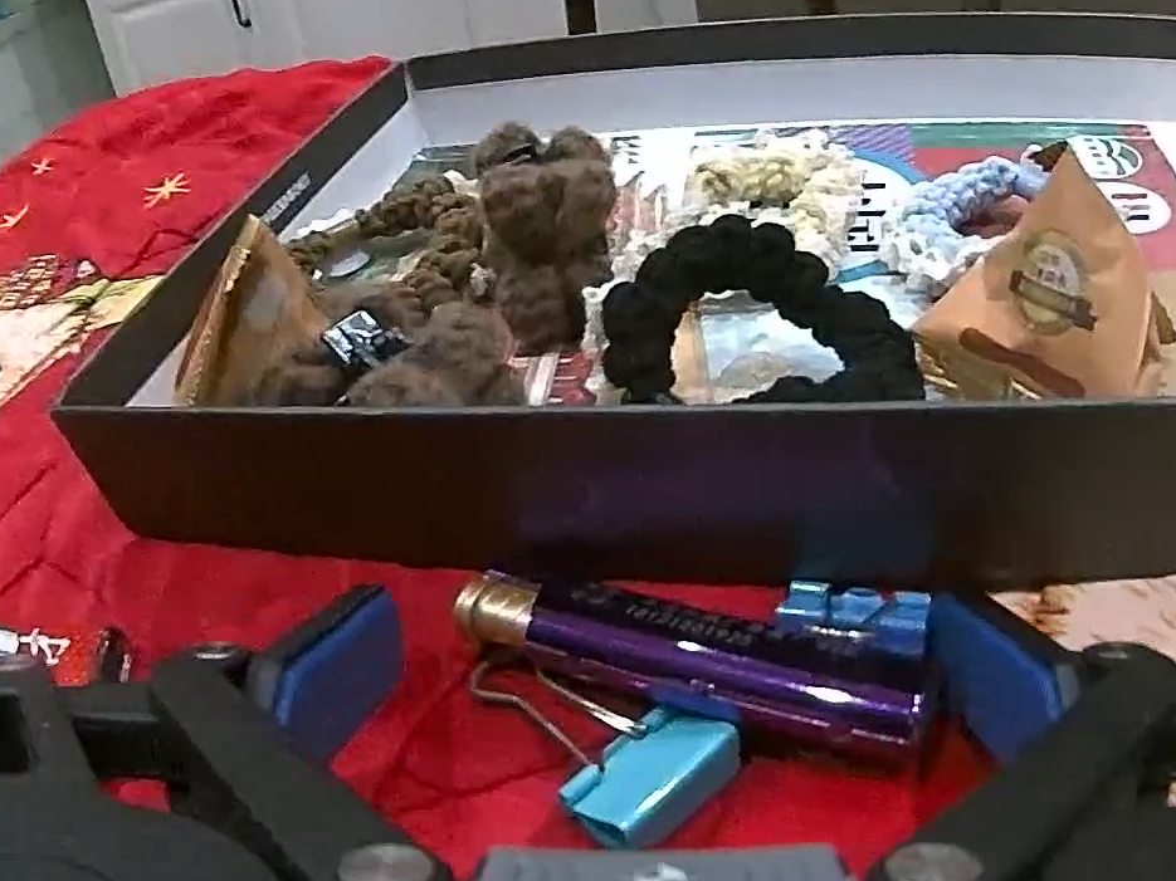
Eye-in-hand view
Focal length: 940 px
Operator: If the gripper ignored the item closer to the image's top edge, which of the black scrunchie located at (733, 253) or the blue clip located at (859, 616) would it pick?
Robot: The blue clip.
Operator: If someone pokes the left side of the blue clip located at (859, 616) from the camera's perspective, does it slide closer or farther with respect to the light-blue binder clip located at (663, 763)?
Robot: Farther.
